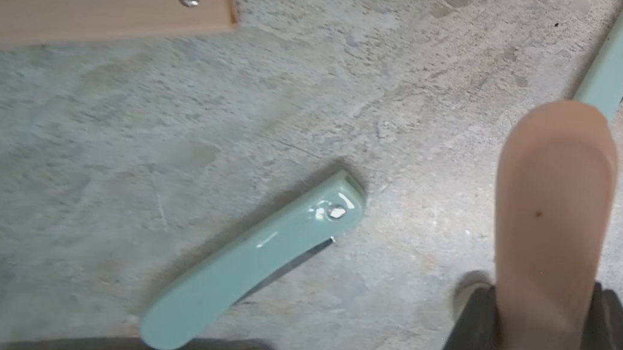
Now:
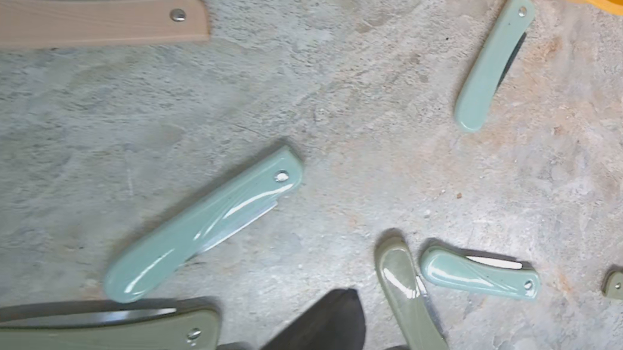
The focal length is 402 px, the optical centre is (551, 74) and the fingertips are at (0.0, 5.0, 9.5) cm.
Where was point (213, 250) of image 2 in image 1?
[265, 290]
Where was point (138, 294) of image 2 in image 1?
[184, 337]
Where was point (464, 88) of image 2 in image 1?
[577, 95]
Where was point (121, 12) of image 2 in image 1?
out of view
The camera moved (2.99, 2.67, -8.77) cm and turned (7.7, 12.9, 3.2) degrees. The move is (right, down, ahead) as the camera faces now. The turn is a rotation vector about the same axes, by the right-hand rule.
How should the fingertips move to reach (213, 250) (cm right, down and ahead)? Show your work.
In image 1: (265, 290)
Lens distortion: small
Without the rotation = (265, 290) rotated by (-7.7, -12.9, -3.2) degrees = (75, 455)
Disparity in y = 455 - 250 = 205 px
Pixels from centre = 455 - 74 = 381 px
Depth = (focal length · move down - pixels from centre · move ahead) / disparity = (402 · 2.67 - 381 · (-8.77)) / 205 = (1073.34 - (-3341.37)) / 205 = 4414.71 / 205 = 21.5 cm
Right of the camera ≈ -18.1 cm
Down from the camera ≈ 8.8 cm
From the fingertips = (right, down, depth) - fingertips = (-18.1, 8.8, 21.5) - (0.0, 5.0, 9.5) = (-18.1, 3.8, 12.0) cm
Between the fingers? no
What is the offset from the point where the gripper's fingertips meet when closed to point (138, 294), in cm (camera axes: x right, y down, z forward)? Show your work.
In image 1: (184, 337)
Lens distortion: small
Without the rotation = (184, 337) rotated by (-7.7, -12.9, -3.2) degrees = (-80, 563)
Disparity in y = 563 - 294 = 269 px
Pixels from centre = 563 - 74 = 489 px
Depth = (focal length · move down - pixels from centre · move ahead) / disparity = (402 · 2.67 - 489 · (-8.77)) / 269 = (1073.34 - (-4288.53)) / 269 = 5361.87 / 269 = 19.9 cm
Right of the camera ≈ -20.5 cm
Down from the camera ≈ 10.2 cm
From the fingertips = (right, down, depth) - fingertips = (-20.5, 10.2, 19.9) - (0.0, 5.0, 9.5) = (-20.5, 5.2, 10.4) cm
Between the fingers? no
